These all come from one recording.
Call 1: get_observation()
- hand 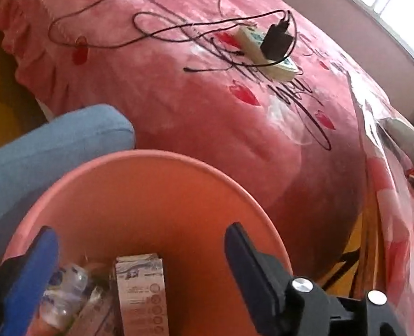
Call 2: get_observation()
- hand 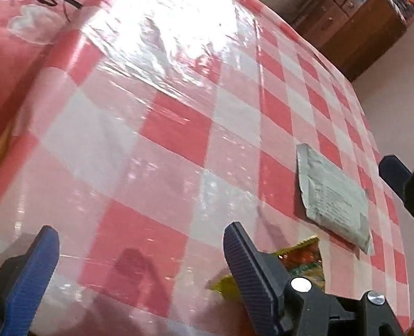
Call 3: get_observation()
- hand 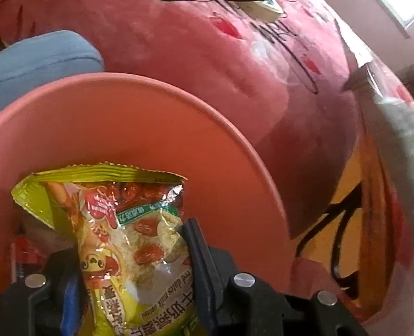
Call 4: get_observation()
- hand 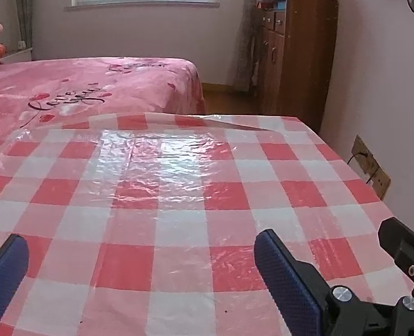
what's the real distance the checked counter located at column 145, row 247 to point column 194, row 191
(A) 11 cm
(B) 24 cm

(A) 11 cm

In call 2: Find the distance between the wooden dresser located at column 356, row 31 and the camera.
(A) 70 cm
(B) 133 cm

(B) 133 cm

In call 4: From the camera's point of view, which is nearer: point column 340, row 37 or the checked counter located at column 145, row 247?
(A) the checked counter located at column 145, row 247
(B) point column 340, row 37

(A) the checked counter located at column 145, row 247

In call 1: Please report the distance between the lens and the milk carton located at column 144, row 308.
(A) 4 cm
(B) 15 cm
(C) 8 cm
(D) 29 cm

(D) 29 cm

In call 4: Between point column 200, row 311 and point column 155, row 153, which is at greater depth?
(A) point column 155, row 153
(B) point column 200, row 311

(A) point column 155, row 153

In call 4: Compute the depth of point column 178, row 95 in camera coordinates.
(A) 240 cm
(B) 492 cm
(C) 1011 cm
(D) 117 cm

(D) 117 cm

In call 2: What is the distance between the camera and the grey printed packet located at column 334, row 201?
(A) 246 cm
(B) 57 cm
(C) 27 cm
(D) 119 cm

(C) 27 cm

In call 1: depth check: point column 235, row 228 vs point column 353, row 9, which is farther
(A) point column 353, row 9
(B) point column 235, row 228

(A) point column 353, row 9

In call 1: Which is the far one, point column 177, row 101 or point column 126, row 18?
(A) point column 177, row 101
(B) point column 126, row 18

(B) point column 126, row 18

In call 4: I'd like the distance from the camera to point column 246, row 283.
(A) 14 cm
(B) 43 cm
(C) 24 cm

(C) 24 cm

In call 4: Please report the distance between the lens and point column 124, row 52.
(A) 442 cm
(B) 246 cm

(B) 246 cm

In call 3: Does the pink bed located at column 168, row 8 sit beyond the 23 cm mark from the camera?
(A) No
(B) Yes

(B) Yes

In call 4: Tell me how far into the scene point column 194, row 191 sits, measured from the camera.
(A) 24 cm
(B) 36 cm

(B) 36 cm

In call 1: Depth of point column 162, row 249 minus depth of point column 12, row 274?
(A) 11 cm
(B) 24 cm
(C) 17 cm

(B) 24 cm

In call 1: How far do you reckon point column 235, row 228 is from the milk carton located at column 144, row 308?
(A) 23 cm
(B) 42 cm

(A) 23 cm

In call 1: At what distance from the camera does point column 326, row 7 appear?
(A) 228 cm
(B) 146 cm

(A) 228 cm

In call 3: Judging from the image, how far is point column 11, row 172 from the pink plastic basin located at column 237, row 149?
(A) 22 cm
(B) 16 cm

(B) 16 cm

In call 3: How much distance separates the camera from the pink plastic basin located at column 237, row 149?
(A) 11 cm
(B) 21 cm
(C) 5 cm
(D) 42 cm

(B) 21 cm

